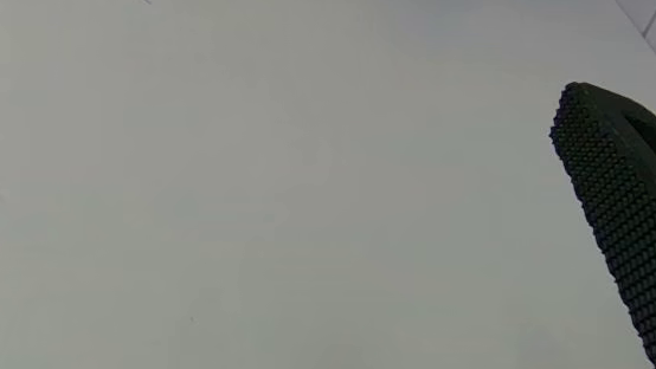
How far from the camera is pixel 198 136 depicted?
1.083 feet

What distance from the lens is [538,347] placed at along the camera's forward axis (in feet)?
0.934

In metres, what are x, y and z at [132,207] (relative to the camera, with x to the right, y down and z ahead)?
(-0.076, 0.009, 0.290)

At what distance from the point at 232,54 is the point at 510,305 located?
0.179 metres

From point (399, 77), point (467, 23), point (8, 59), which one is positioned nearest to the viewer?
point (8, 59)

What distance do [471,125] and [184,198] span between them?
0.490ft

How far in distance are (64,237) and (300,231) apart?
0.090 m

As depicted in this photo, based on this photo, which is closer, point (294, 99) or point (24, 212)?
point (24, 212)

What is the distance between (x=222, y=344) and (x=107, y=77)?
155 mm

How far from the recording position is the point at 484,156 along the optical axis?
36.2cm

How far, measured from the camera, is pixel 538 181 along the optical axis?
1.170ft

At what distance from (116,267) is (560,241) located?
0.178 metres

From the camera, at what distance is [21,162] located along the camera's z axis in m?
0.295

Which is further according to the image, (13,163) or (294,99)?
(294,99)

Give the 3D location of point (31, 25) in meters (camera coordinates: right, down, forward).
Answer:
(-0.149, -0.080, 0.367)

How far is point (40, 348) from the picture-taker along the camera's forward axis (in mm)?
237

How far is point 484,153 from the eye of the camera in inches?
14.33

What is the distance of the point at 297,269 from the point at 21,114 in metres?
0.138

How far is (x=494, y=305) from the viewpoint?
0.294 metres

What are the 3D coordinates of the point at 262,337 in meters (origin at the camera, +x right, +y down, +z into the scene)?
(-0.023, 0.051, 0.260)

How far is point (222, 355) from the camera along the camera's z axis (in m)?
0.251

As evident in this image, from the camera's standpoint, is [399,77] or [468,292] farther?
[399,77]

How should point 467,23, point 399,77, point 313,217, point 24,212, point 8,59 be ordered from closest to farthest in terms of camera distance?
1. point 24,212
2. point 313,217
3. point 8,59
4. point 399,77
5. point 467,23
